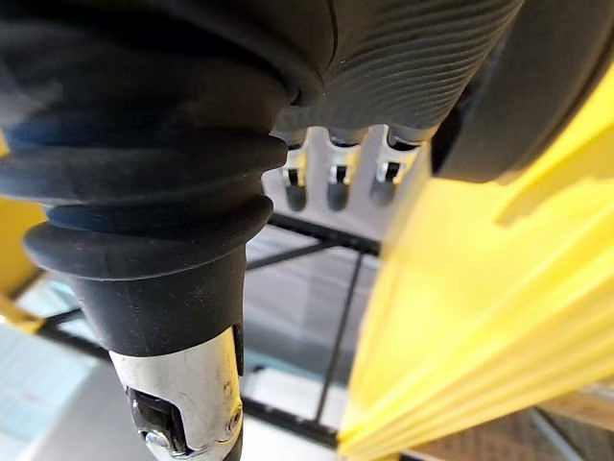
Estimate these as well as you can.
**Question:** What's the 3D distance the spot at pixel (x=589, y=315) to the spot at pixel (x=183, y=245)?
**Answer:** 16.2 centimeters

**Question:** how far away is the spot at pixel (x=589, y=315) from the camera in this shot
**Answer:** 12.0 centimeters

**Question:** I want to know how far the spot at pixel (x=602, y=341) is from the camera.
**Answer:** 12.5 centimeters

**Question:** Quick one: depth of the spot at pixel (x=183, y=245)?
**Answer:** 6.2 centimeters

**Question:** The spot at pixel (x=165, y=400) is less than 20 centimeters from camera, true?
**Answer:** yep

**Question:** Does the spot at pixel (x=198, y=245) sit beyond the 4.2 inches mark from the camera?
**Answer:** nope

